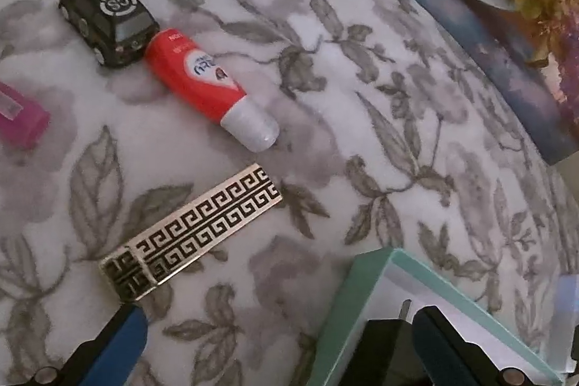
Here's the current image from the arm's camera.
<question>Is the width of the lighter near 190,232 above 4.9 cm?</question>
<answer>nope</answer>
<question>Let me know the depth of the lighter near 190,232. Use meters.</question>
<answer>0.129 m</answer>
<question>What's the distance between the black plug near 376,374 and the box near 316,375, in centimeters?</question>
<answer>2.8 cm</answer>
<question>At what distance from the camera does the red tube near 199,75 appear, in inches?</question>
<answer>5.1 in</answer>
